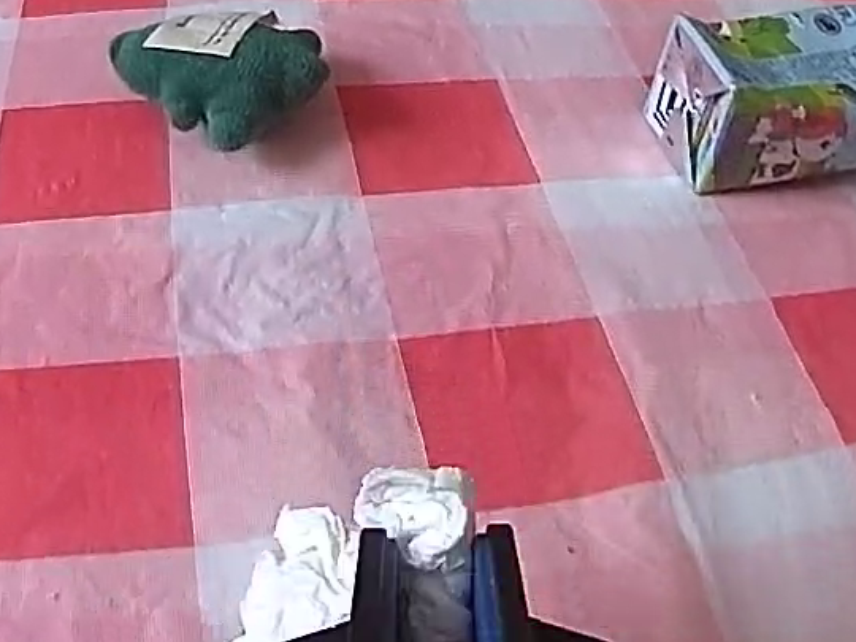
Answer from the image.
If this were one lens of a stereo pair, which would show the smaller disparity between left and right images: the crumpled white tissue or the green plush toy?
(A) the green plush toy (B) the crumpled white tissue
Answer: (A)
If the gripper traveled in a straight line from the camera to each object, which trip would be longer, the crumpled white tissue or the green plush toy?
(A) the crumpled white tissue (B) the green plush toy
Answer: (B)
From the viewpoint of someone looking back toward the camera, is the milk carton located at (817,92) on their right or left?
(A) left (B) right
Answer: (A)
